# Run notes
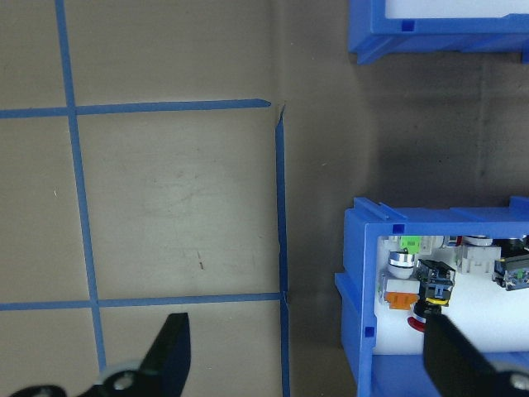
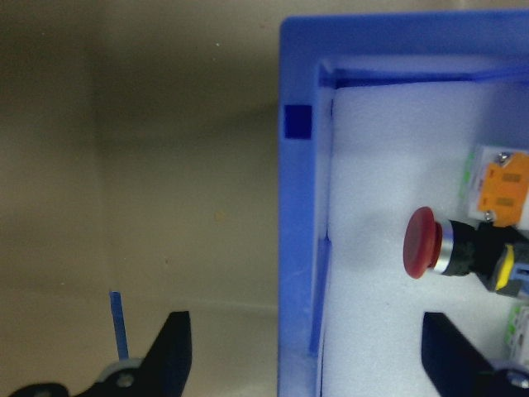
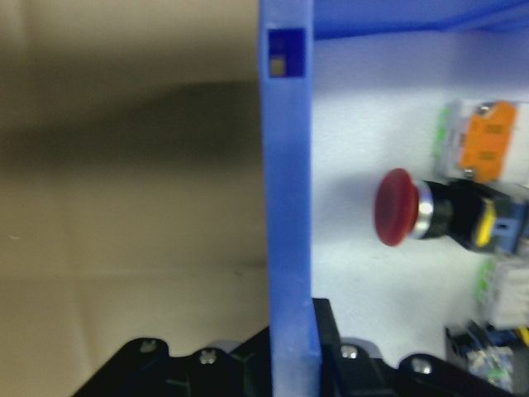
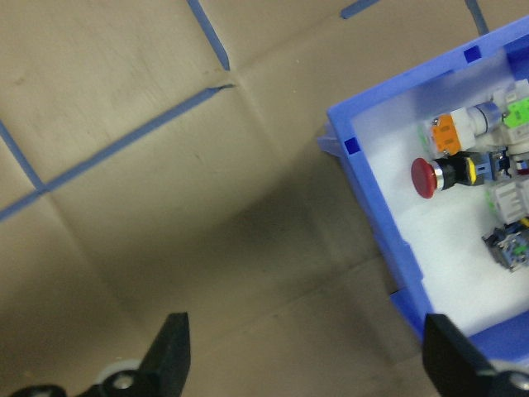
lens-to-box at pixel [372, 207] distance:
27.1 cm
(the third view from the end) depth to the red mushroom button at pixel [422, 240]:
19.2 cm
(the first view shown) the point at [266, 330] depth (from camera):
49.2 cm
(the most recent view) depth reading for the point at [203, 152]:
39.7 cm
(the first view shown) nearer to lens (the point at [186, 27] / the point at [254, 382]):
The point at [186, 27]
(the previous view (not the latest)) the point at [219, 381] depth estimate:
9.9 cm
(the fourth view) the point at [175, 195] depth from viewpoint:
40.5 cm
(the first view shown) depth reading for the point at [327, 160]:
45.4 cm
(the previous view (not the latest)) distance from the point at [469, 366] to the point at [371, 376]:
14.5 cm
